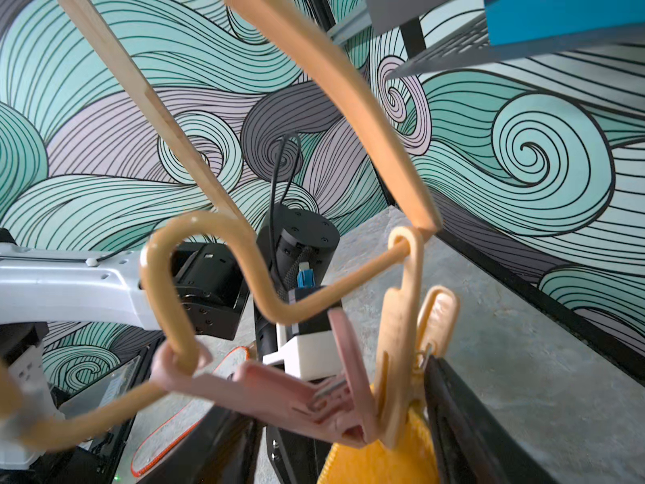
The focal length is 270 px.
(1) depth check: the spot at pixel <123, 197> vs the spot at pixel <553, 176>, which is farther
Solution: The spot at pixel <123, 197>
(2) Give the 3D distance separating the spot at pixel <123, 197> and the spot at pixel <432, 132>.
Solution: 664 millimeters
(3) Relative to the camera, is the spot at pixel <485, 323> nearer than the spot at pixel <55, 332>?
Solution: Yes
(4) From the camera, how far is the spot at pixel <312, 207>?
Solution: 738 millimeters
(5) Camera distance of the spot at pixel <142, 144>?
Solution: 609 millimeters
(6) Could you estimate how far the spot at pixel <432, 132> is from the camera?
Solution: 446 millimeters
(7) Distance between the spot at pixel <553, 176> and the spot at pixel <142, 144> please
Solution: 728 millimeters
